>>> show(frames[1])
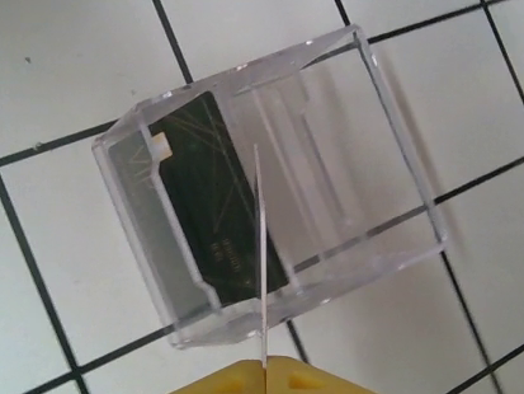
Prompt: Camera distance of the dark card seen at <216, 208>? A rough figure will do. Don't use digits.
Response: twenty-one centimetres

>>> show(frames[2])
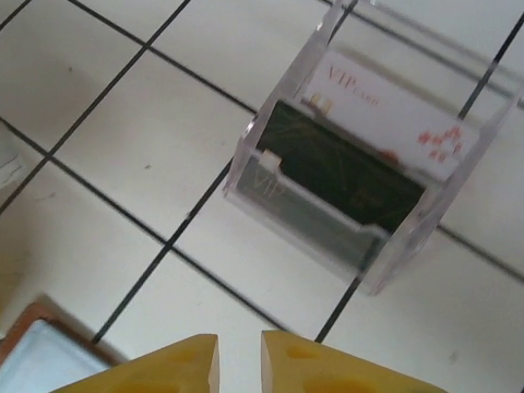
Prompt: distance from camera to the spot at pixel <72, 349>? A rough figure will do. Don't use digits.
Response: twenty-two centimetres

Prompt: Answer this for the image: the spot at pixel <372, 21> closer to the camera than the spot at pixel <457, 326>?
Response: no

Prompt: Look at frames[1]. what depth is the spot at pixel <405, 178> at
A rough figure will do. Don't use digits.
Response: twenty-eight centimetres

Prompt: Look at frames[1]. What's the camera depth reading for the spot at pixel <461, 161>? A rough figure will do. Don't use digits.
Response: thirty centimetres

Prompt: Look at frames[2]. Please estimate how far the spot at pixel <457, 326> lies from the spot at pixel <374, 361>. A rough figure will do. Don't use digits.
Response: five centimetres

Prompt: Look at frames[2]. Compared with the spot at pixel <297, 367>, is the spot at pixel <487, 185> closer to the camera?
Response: no

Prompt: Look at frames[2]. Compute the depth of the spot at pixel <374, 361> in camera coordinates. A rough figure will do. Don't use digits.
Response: twenty-three centimetres

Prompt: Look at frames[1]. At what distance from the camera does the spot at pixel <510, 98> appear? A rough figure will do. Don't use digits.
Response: thirty-two centimetres

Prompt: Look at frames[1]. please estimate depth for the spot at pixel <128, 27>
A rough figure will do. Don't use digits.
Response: twenty-five centimetres

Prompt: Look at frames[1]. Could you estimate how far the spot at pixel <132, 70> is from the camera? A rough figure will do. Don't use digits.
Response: twenty-five centimetres

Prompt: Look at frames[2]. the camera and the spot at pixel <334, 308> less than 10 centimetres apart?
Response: no

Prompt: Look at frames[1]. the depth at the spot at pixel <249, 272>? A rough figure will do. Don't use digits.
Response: twenty-one centimetres

